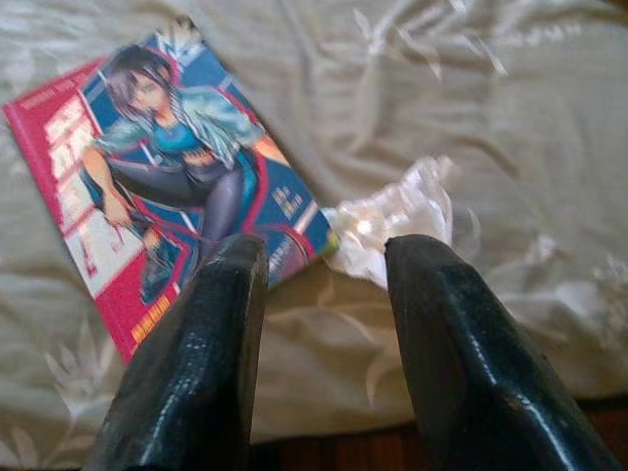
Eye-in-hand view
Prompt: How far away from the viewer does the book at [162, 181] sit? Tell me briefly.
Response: The camera is 25.8 cm from the book at [162, 181].

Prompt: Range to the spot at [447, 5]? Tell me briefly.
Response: I'd say 32.4 cm.

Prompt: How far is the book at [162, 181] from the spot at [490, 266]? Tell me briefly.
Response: It's about 21.5 cm.

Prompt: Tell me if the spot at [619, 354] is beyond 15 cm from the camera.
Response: yes

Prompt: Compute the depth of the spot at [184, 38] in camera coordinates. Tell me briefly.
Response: It's 28.8 cm away.

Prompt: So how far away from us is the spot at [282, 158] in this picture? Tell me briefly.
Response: The depth is 26.0 cm.

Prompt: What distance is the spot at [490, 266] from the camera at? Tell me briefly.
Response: That's 26.1 cm.

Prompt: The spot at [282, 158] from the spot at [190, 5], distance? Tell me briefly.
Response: Around 15.7 cm.

